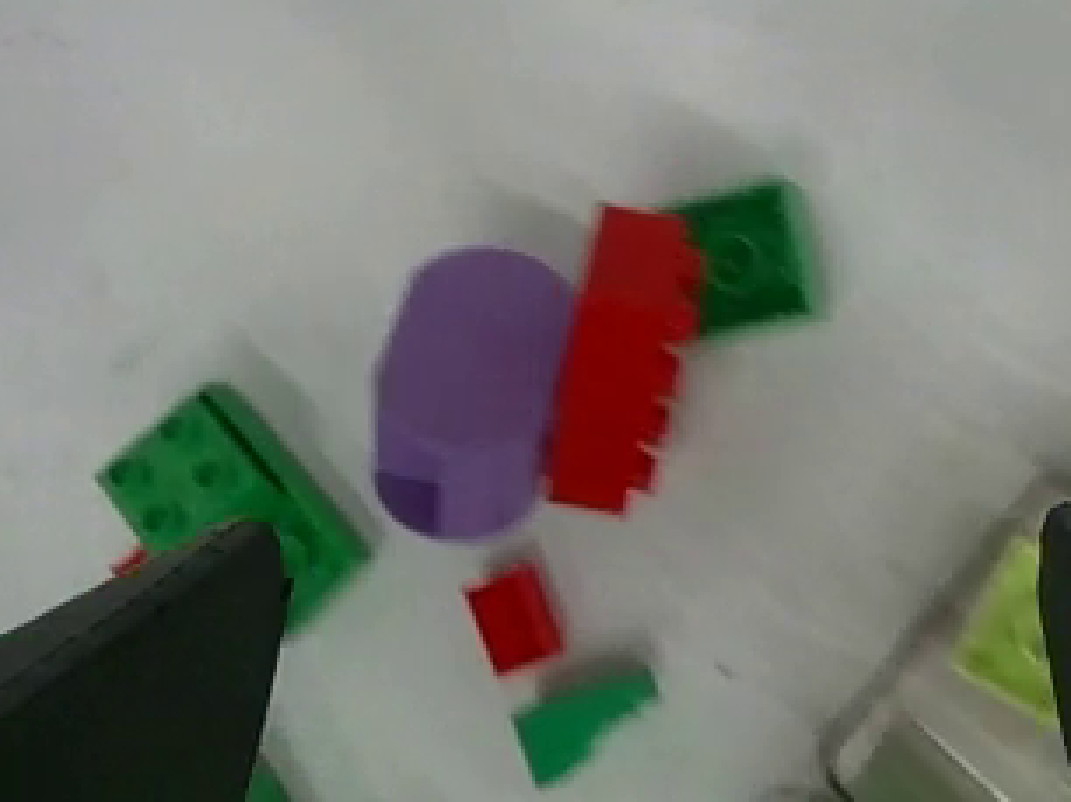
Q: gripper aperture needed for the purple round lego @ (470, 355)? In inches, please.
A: 1.5 in
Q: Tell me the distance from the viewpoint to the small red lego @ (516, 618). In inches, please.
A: 13.2 in
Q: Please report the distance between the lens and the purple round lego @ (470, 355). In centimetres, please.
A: 30.0 cm
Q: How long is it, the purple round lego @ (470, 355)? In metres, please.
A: 0.068 m
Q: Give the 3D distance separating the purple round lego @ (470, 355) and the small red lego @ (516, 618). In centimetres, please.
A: 7.3 cm
